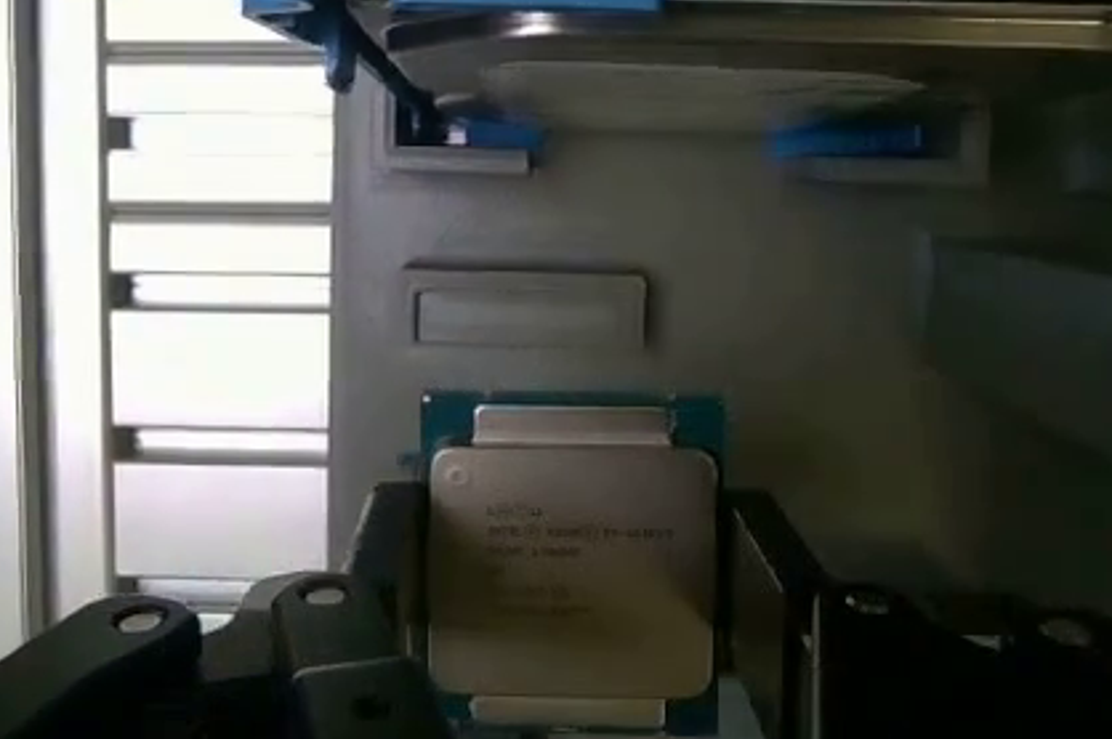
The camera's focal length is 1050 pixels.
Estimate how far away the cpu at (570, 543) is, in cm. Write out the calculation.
Physical size ≈ 4.3 cm
Opposite edges: (567, 728), (573, 403)
Size in the image = sqrt((573 - 567)^2 + (728 - 403)^2) = 325 px
Distance = focal length * physical size / size in the image = 1050 * 4.3 / 325 = 13.9 cm
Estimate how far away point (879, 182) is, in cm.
22.8
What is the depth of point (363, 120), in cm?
25.4
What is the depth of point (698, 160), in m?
0.251
